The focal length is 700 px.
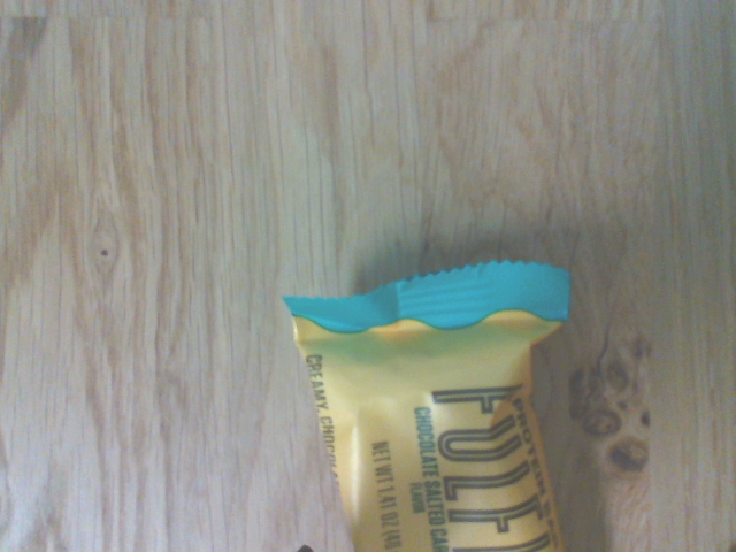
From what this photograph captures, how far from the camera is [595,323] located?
0.153 metres

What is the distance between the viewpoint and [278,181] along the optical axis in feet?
0.520

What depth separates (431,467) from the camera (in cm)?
13.3

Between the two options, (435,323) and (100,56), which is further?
(100,56)

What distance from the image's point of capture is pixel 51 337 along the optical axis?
16.0 centimetres

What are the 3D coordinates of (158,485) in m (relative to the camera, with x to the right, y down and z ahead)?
(-0.047, 0.048, 0.157)

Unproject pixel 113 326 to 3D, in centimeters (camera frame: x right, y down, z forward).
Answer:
(-5.8, 1.3, 15.9)

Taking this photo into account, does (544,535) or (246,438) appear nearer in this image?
(544,535)

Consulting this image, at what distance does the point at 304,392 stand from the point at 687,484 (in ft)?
0.277

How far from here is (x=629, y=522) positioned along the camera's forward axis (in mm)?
150

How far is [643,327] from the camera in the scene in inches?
5.98

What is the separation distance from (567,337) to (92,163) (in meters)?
0.114

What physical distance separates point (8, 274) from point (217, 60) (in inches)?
2.70

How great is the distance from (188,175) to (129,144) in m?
0.015

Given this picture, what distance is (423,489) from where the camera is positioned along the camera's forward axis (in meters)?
0.134

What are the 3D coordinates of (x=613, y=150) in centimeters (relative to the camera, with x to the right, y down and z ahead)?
(5.3, -2.6, 15.4)

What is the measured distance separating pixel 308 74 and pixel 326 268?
0.044 metres

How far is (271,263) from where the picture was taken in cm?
15.8

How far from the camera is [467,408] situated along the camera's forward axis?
131 mm

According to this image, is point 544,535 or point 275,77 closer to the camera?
point 544,535

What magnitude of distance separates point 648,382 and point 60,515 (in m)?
0.133
